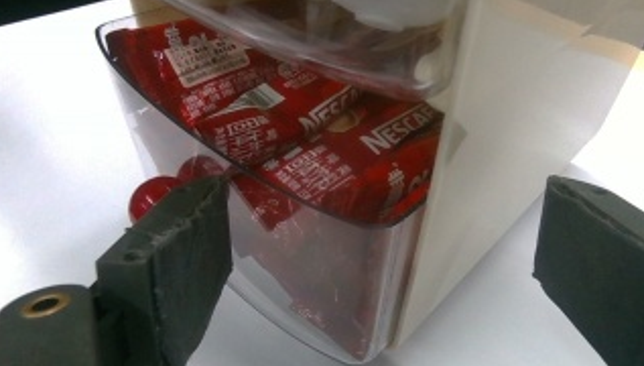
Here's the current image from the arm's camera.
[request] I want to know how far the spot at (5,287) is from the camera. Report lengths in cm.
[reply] About 16.7 cm
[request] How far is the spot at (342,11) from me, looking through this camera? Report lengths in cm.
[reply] About 8.4 cm
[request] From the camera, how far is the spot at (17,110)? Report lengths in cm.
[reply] About 24.8 cm
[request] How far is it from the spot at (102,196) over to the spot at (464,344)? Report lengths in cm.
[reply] About 16.3 cm
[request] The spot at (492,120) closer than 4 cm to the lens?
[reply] No
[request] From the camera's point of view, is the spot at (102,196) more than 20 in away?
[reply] No
